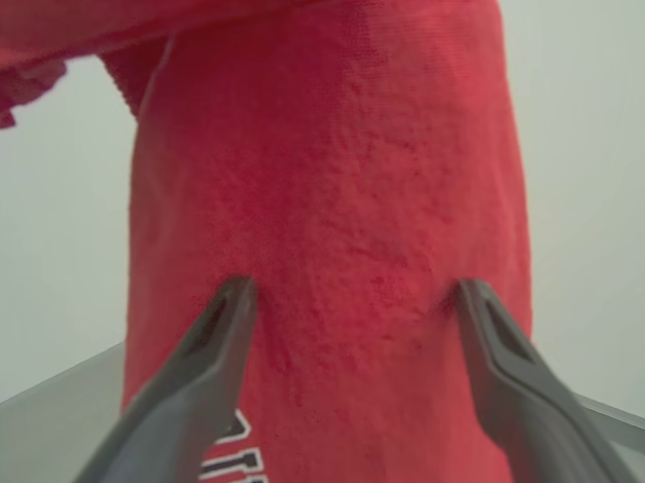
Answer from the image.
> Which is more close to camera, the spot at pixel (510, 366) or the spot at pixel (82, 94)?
the spot at pixel (510, 366)
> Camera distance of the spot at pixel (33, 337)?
78.2 centimeters
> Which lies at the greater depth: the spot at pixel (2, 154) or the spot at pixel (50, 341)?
the spot at pixel (50, 341)
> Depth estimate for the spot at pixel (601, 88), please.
71.1 centimeters
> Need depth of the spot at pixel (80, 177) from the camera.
78.8 centimeters
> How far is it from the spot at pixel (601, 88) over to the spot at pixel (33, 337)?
92.3 centimeters
